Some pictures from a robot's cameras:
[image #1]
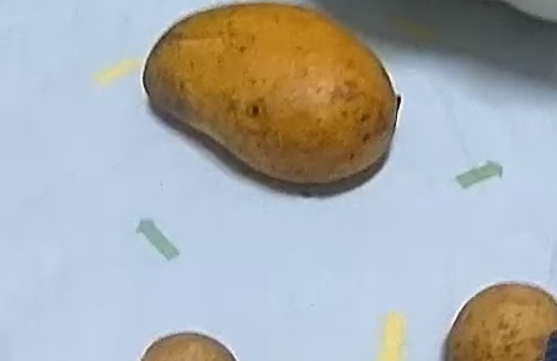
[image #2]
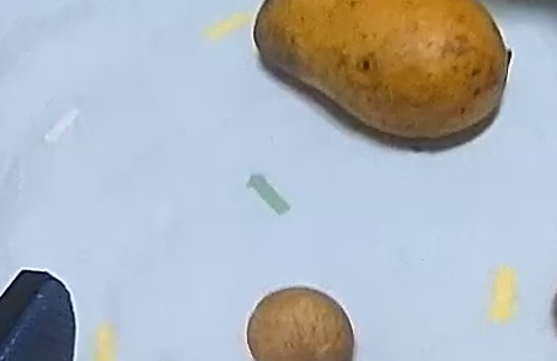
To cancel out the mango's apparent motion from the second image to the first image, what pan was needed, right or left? left
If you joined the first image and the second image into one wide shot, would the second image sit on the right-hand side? no
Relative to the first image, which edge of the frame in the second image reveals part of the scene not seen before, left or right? left
